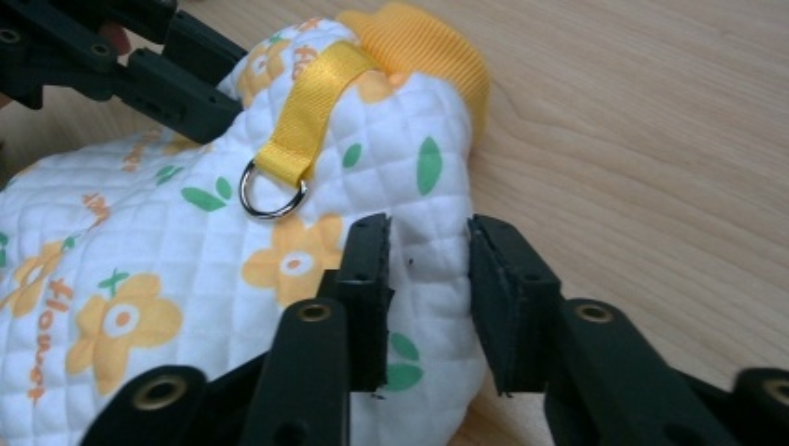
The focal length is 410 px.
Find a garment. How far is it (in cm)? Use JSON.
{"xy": [151, 281], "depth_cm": 10.6}
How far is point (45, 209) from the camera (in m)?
0.138
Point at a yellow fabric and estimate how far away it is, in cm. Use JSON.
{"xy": [285, 157], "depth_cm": 11.7}
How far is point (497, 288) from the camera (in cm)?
7.3
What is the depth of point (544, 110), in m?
0.176
